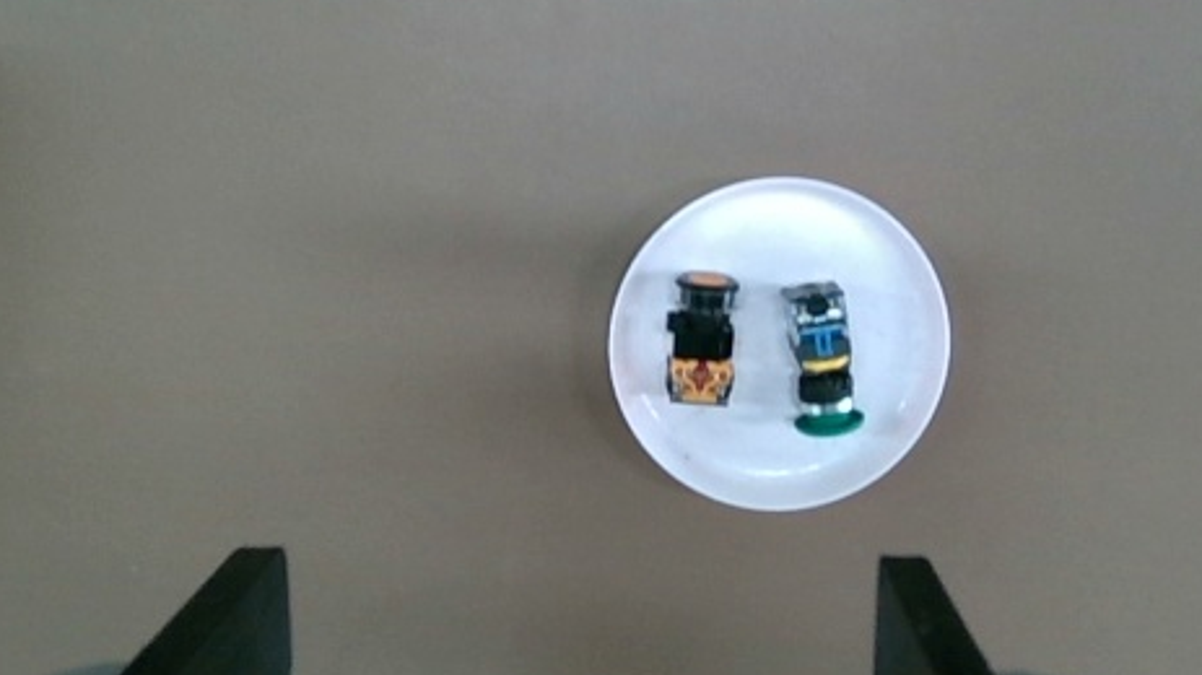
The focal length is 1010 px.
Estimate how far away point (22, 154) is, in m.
0.55
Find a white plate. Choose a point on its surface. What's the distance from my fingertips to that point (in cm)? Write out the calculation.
Where the fingertips would meet: pixel (591, 580), depth ~ 16.4 cm
White plate: pixel (782, 229), depth ~ 55.2 cm
Forward = object depth - fingertip depth = 55.2 - 16.4 = 38.8 cm
Right of the fingertips ~ 7.9 cm
Down from the fingertips ~ -5.1 cm
Total distance = sqrt(forward**2 + right**2 + down**2) = sqrt(38.8**2 + 7.9**2 + (-5.1)**2) = 39.9 cm
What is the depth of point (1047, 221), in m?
0.56
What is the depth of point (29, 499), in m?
0.57
